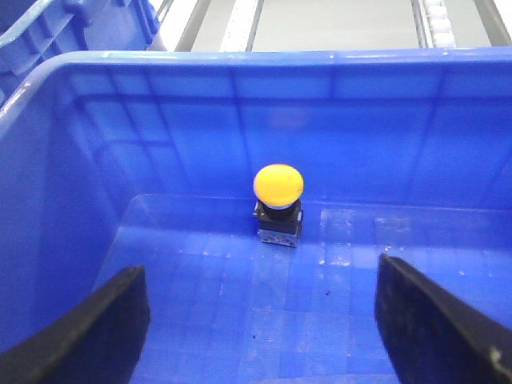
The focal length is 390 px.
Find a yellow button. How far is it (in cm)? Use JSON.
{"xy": [278, 182], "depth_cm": 30.3}
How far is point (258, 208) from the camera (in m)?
0.330
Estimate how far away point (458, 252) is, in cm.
33.4
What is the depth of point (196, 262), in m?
0.356
